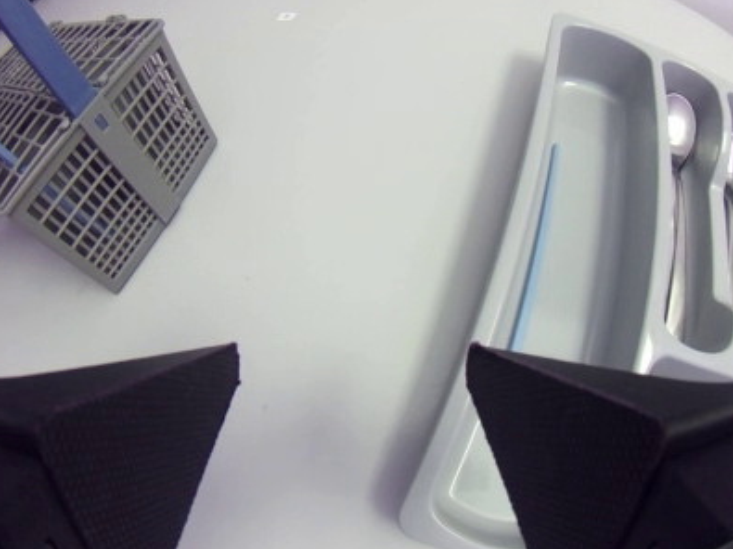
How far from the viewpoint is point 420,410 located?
215 millimetres

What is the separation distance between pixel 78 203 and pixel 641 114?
0.375 meters

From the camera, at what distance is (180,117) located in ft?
0.816

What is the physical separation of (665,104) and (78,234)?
1.254 feet

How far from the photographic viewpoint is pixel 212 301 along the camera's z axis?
25.2 cm

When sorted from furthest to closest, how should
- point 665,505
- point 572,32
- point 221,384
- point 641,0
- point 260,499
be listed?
point 641,0, point 572,32, point 260,499, point 221,384, point 665,505

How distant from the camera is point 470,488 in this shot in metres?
0.194

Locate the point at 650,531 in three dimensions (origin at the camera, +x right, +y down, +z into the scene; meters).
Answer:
(0.038, 0.036, 0.040)

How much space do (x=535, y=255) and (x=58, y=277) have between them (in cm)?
34.8

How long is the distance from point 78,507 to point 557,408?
78mm

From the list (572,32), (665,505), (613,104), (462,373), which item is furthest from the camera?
(613,104)

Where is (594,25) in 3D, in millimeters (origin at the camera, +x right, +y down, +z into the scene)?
(178, -188, 248)

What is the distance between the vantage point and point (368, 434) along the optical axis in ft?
0.697

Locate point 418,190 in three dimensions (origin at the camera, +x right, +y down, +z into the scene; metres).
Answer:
(0.034, -0.055, 0.269)

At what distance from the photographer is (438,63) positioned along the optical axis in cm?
31.8

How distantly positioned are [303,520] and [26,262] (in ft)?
1.012

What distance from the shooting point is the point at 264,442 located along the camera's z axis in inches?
8.47

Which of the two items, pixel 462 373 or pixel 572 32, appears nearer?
pixel 462 373

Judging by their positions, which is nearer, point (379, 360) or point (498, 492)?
point (498, 492)

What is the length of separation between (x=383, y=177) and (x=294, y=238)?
2.83 inches

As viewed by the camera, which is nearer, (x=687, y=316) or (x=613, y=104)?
(x=687, y=316)

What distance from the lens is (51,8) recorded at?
21.21 inches

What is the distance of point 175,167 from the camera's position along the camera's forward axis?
262mm
